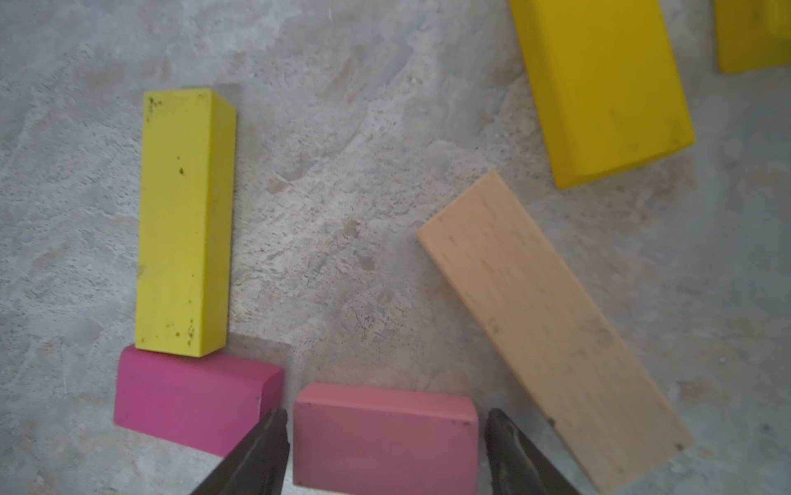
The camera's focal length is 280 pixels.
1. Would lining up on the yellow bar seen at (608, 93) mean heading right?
Yes
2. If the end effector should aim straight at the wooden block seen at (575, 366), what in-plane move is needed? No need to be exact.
Right by 56 millimetres, up by 26 millimetres
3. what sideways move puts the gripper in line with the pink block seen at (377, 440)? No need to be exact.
Left by 2 millimetres
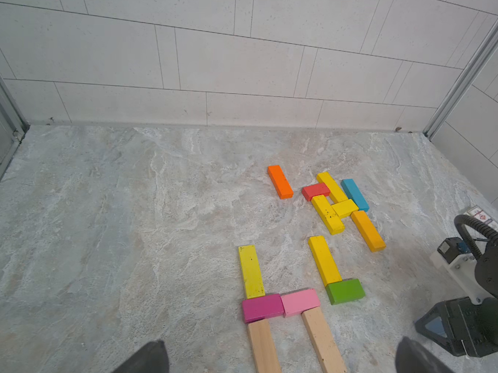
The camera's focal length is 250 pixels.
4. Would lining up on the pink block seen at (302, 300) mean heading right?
Yes
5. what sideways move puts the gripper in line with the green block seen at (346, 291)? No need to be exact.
Right by 105 millimetres
